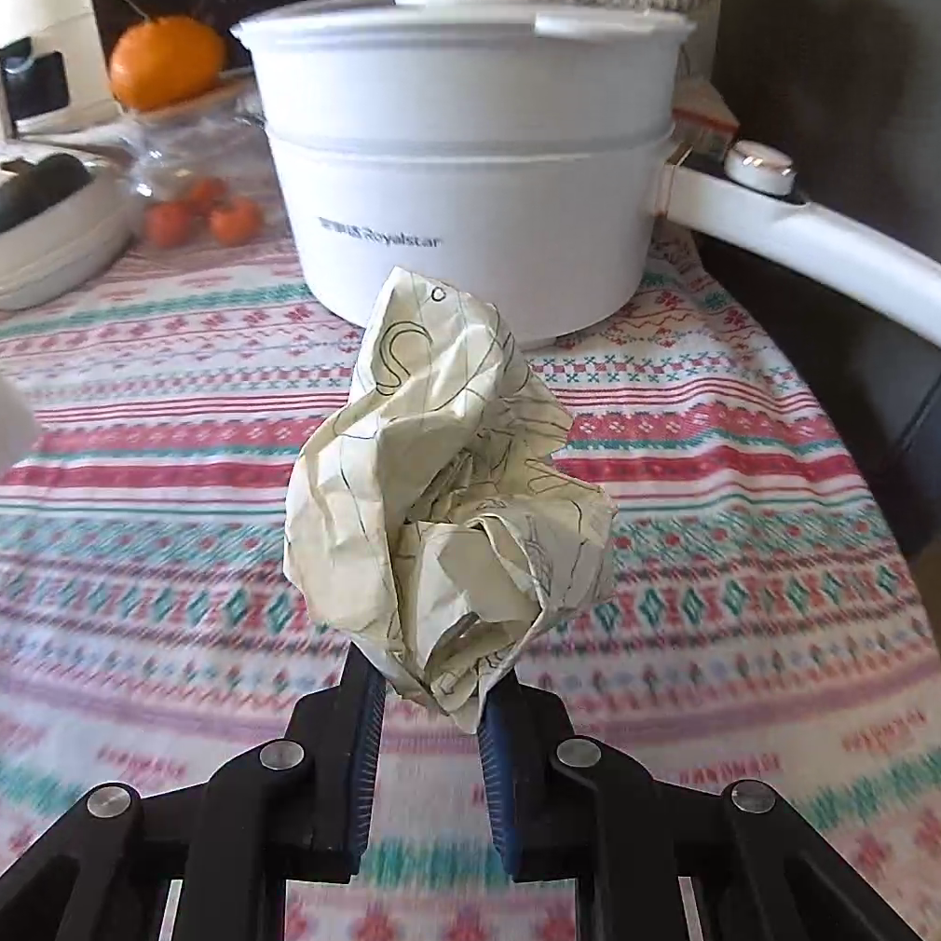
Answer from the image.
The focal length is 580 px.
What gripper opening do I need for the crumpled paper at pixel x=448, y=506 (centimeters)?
5.7 centimeters.

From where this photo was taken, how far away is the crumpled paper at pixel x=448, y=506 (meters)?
0.101 meters.

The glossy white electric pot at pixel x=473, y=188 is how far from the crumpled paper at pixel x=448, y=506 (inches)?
6.6 inches.

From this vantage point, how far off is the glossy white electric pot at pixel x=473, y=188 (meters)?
0.209 meters.

